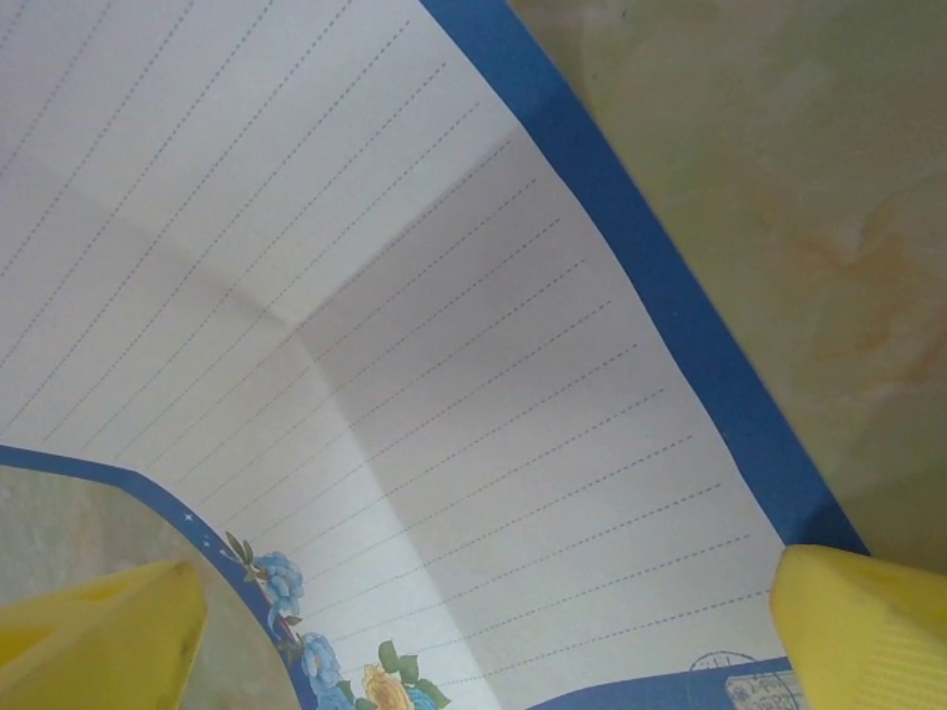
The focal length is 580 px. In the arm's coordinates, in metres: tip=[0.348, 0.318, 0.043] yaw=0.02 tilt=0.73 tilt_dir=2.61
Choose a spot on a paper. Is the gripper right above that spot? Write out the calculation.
Paper: pixel (311, 292)
Where the gripper would land: (572, 528)
Offset right in the picture ~ -0.075 m
Offset up in the picture ~ 0.050 m
Picture right, in the arm's axes = (cos(yaw), sin(yaw)) = (cos(0.02), sin(0.02)) = (1.000, 0.020)
Picture up, in the arm's axes = (-sin(yaw), cos(yaw)) = (-0.020, 1.000)
Move = offset right * picture right + offset up * picture up = -0.075 * (1.000, 0.020) + 0.050 * (-0.020, 1.000) = (-0.076, 0.049) m
Goal = tip + move = (0.348, 0.318) + (-0.076, 0.049) = (0.272, 0.367) m
Distance to move = sqrt((-0.076)**2 + 0.049**2) = 0.090 m
Lined up (within 0.02 m)? 0.090 >= 0.02, so no
